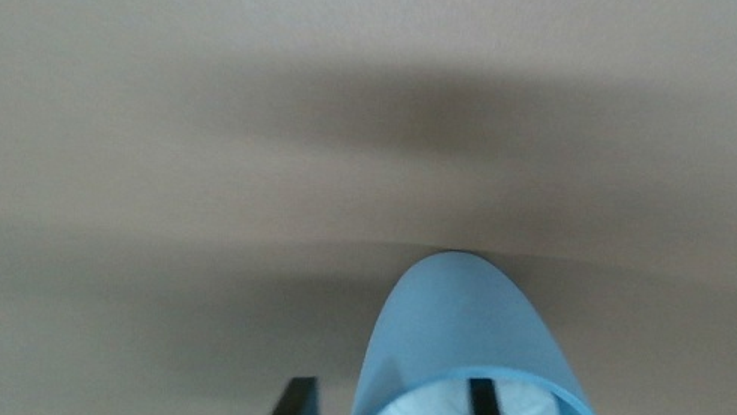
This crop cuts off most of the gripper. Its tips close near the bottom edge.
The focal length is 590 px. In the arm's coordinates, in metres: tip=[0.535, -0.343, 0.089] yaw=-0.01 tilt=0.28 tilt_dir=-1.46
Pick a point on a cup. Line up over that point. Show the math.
Cup: pixel (453, 327)
Spot straight below the gripper: (392, 354)
Offset right in the picture ≈ 0.020 m
Offset up in the picture ≈ 0.010 m
Picture right, in the arm's axes = (cos(yaw), sin(yaw)) = (cos(-0.01), sin(-0.01)) = (1.000, -0.010)
Picture up, in the arm's axes = (-sin(yaw), cos(yaw)) = (0.010, 1.000)
Move = offset right × picture right + offset up × picture up = 0.020 × (1.000, -0.010) + 0.010 × (0.010, 1.000) = (0.020, 0.010) m
New position = tip + move = (0.535, -0.343) + (0.020, 0.010) = (0.555, -0.333) m
Length of the move = √(0.020² + 0.010²) = 0.022 m
Already lined up (within 0.02 m)? 0.022 ≥ 0.02, so no
